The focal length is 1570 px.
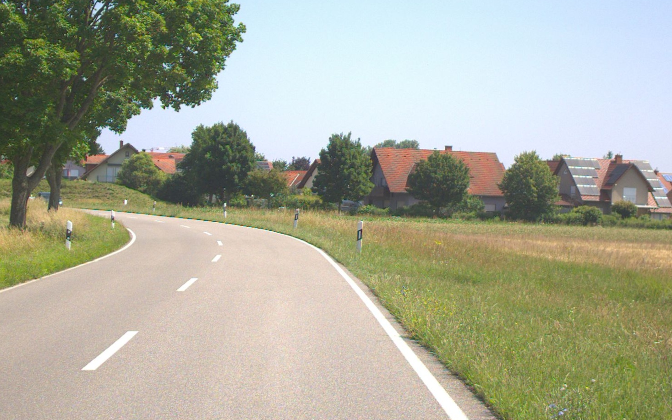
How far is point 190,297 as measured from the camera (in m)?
23.5

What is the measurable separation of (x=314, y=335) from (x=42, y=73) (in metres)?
28.6

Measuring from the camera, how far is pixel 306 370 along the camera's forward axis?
13.7m

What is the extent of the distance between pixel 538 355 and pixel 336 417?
11.6ft

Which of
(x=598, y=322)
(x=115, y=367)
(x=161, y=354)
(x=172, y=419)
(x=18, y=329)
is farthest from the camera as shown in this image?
(x=598, y=322)

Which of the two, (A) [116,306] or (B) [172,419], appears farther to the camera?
(A) [116,306]

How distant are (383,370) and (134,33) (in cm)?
3307

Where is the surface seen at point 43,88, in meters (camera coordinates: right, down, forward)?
(-8.35, -3.45, 44.64)

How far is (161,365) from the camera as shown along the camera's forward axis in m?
14.1

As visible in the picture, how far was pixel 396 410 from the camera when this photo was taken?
1129cm

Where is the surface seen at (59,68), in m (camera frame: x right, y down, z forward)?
(-7.80, -3.95, 44.06)

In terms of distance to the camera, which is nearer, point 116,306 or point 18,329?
point 18,329

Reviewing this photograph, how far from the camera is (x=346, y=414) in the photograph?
437 inches

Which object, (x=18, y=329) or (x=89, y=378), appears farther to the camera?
(x=18, y=329)

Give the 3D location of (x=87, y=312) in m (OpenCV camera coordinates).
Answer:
(-3.24, 1.33, 20.42)

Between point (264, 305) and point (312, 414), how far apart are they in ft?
35.6

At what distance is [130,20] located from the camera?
4630 cm

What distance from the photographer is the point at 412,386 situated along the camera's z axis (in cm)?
1268

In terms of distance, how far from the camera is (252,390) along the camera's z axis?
12.5 meters

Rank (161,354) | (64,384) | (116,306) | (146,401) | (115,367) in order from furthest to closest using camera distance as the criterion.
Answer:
(116,306) → (161,354) → (115,367) → (64,384) → (146,401)

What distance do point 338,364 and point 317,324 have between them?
4646 mm

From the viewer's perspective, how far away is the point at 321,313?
2048 cm

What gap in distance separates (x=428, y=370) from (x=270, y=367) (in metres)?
1.40
